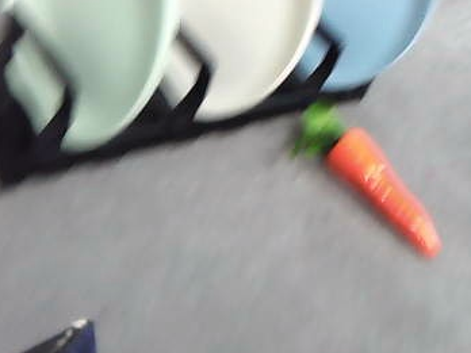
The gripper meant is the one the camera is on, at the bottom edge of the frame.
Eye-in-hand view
(1) Horizontally speaking, is the rack near (12, 133) right of the tool tip?
(A) No
(B) Yes
Solution: (A) No
(2) tcp to the rack near (12, 133) along the approach axis, how far
(A) 23.0 cm
(B) 33.0 cm
Solution: (B) 33.0 cm
